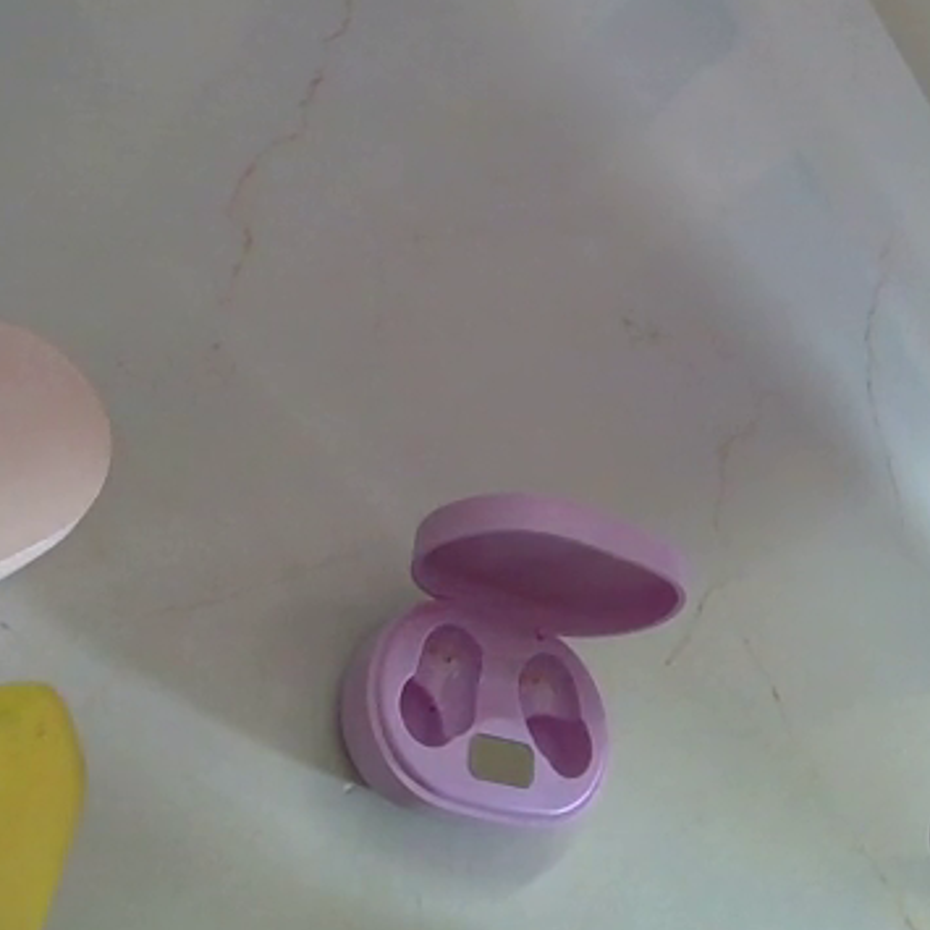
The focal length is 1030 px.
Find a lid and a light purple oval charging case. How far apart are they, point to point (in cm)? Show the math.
Lid: at (546, 561), depth ≈ 19.6 cm
Light purple oval charging case: at (470, 711), depth ≈ 20.0 cm
Gap across the image ≈ 3.4 cm
Depth gap = 20.0 - 19.6 = 0.4 cm
Total distance = sqrt(gap across the image^2 + depth gap^2) = sqrt(3.4^2 + 0.4^2) = 3.4 cm
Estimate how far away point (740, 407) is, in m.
0.35
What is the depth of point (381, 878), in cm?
19.0
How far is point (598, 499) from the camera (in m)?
0.28
